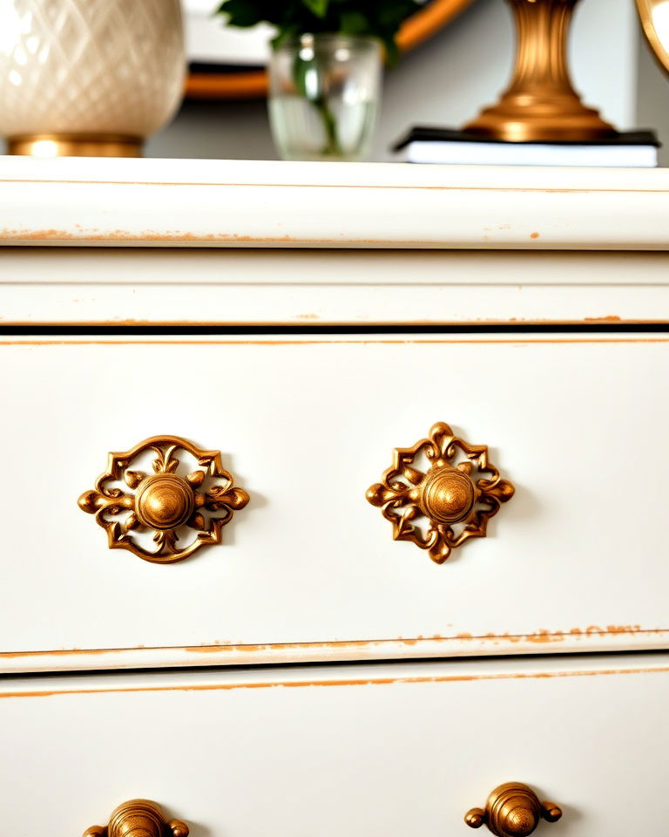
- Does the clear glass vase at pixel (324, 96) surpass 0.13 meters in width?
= no
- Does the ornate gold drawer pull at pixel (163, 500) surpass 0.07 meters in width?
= yes
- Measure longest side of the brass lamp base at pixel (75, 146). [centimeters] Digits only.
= 10.1
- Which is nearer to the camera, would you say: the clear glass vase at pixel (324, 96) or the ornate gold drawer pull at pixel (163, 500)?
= ornate gold drawer pull
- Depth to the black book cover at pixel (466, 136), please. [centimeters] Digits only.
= 93.2
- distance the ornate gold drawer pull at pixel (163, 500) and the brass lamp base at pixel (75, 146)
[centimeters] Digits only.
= 31.5
